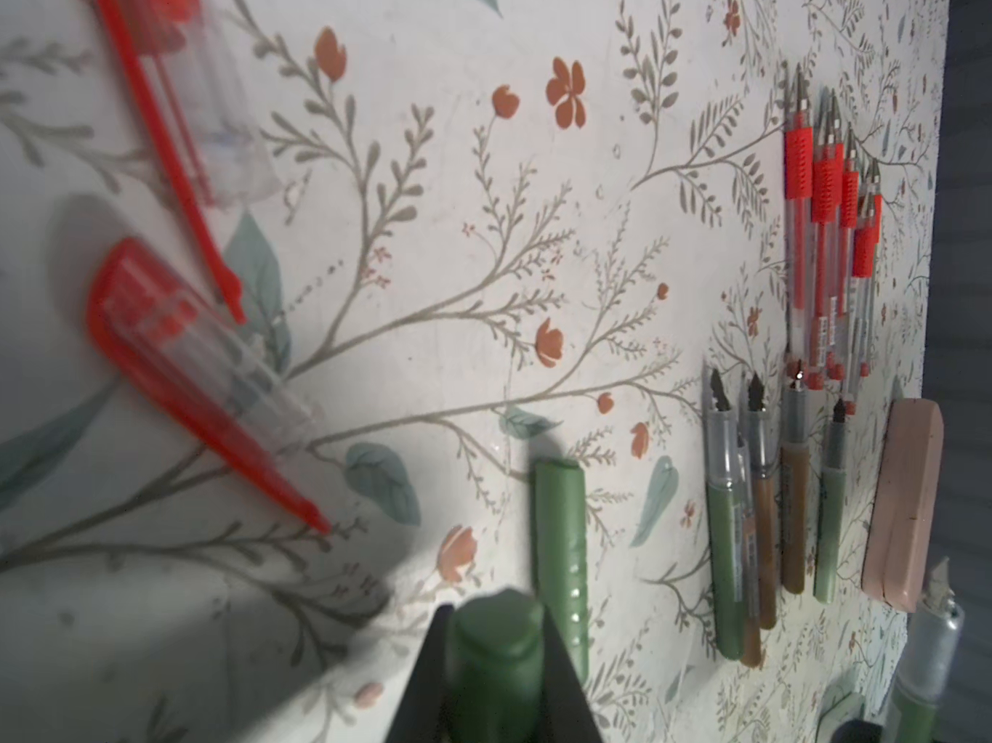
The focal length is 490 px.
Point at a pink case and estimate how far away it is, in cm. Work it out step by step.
Location: (896, 553)
Edges: (889, 603), (919, 399)
Apparent size = √((919 − 889)² + (603 − 399)²) = 206 px
Physical size ≈ 16.4 cm
Distance from the camera = focal length × physical size / apparent size = 490 × 16.4 / 206 = 39.0 cm
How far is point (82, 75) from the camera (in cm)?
6.3
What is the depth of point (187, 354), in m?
0.072
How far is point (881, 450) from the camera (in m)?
0.425
